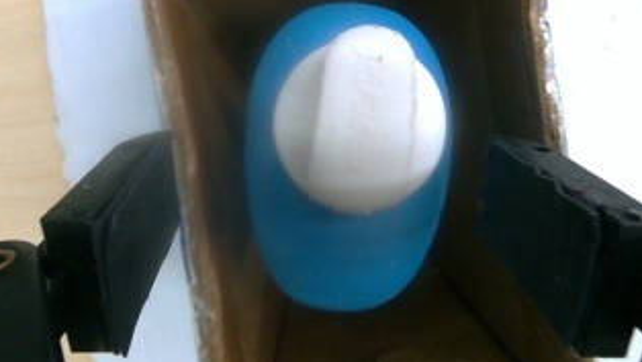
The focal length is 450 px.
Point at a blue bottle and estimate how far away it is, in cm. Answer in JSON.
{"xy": [348, 99], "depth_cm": 8.0}
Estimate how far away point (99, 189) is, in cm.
7.6
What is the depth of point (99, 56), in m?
0.29
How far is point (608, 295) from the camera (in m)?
0.07
